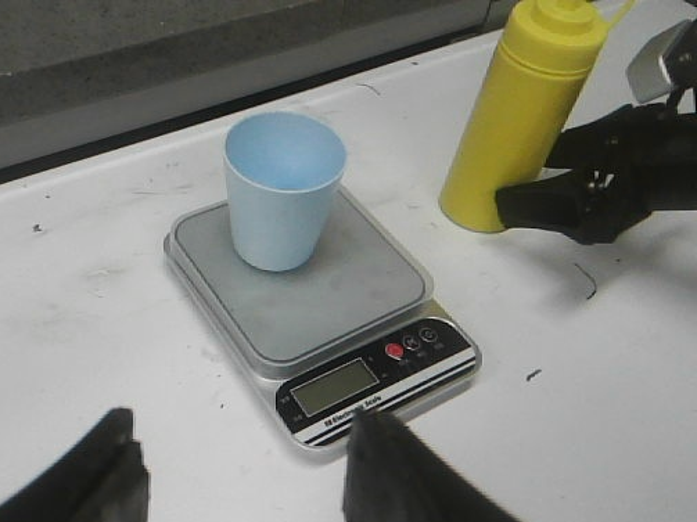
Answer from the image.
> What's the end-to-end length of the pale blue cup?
99 millimetres
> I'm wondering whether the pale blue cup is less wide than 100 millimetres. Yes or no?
yes
